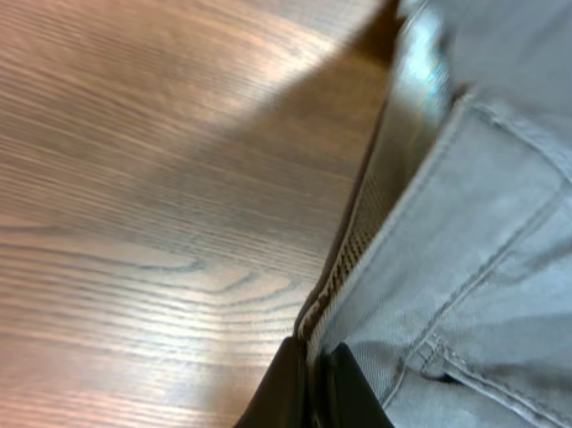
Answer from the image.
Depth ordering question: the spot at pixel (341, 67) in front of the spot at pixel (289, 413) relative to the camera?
Nope
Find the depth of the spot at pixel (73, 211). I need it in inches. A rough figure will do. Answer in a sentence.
The spot at pixel (73, 211) appears at a camera distance of 10 inches.
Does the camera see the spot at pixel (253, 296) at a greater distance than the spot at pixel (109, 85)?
Yep
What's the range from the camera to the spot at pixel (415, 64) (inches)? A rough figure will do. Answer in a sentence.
Along the camera's viewing axis, the spot at pixel (415, 64) is 10 inches out.
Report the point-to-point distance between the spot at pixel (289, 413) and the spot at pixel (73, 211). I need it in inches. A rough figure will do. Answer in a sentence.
Measured in 3D, the distance from the spot at pixel (289, 413) to the spot at pixel (73, 211) is 10 inches.
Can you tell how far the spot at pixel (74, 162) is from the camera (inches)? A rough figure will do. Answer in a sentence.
The spot at pixel (74, 162) sits 10 inches from the camera.
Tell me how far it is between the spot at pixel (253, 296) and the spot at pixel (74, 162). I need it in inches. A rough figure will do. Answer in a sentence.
The actual distance between the spot at pixel (253, 296) and the spot at pixel (74, 162) is close to 6 inches.
